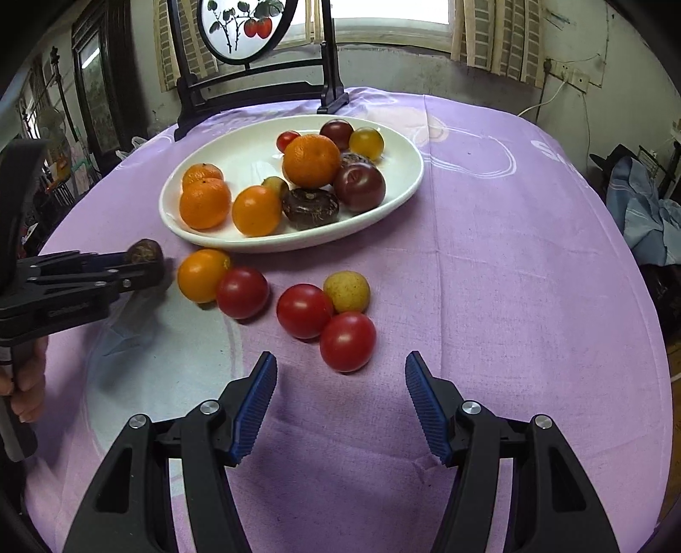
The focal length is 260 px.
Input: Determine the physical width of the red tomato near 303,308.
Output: The span of the red tomato near 303,308 from edge to edge is 0.028 metres.
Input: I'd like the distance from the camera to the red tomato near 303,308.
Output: The distance from the camera to the red tomato near 303,308 is 0.130 metres.
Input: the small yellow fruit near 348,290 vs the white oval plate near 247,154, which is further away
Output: Of the small yellow fruit near 348,290 and the white oval plate near 247,154, the more distant from the viewpoint is the white oval plate.
